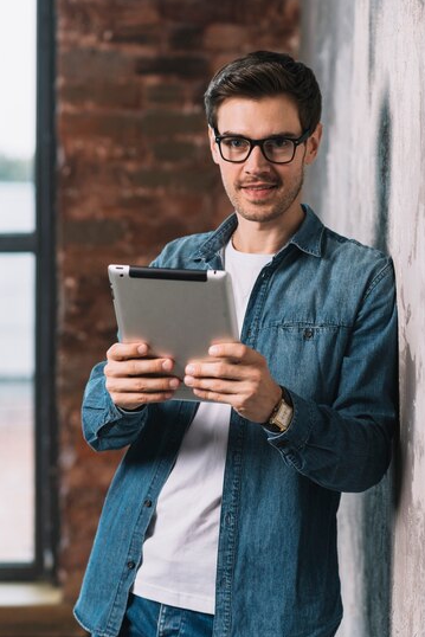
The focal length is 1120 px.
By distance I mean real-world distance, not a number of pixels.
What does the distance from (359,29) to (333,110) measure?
0.42 metres

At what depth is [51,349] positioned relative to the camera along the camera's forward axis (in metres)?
3.52

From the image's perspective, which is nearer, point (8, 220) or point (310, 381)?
point (310, 381)

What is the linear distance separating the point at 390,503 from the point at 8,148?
2.06 metres

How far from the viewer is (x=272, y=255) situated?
1855 millimetres

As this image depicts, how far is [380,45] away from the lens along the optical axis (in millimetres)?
1982

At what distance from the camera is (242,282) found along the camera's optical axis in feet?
6.14

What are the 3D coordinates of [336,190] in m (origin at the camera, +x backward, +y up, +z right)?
(-2.62, 0.30, 0.29)

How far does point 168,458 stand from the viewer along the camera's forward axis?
1836mm

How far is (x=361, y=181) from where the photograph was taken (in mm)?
2213

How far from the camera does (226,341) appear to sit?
1.62 m

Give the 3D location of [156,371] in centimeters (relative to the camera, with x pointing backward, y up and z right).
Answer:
(-167, -8, -8)

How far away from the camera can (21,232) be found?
3500mm

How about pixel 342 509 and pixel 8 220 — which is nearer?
pixel 342 509

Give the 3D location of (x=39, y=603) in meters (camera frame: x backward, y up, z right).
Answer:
(-3.38, -0.86, -0.52)

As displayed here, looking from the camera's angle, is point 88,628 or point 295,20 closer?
point 88,628

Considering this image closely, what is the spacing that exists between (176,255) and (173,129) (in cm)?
139

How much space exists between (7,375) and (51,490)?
389 mm

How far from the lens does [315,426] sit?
1.61m

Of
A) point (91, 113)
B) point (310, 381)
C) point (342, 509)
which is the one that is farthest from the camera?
point (91, 113)

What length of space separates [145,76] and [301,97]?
5.23 ft

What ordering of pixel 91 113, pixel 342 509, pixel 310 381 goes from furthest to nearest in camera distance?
pixel 91 113
pixel 342 509
pixel 310 381

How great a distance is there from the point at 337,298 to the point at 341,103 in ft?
2.96
